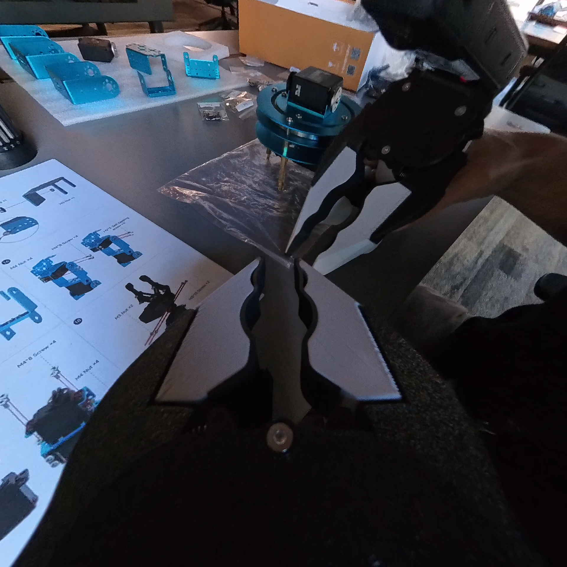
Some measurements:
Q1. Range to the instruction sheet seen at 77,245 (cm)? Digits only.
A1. 20.6

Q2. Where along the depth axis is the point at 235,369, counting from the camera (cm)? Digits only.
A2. 7.0

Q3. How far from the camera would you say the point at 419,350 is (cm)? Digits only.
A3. 36.4

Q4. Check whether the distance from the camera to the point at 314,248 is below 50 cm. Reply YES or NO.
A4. YES

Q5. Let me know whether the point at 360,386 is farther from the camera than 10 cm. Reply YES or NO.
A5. NO

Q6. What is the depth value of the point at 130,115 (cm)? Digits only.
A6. 33.1

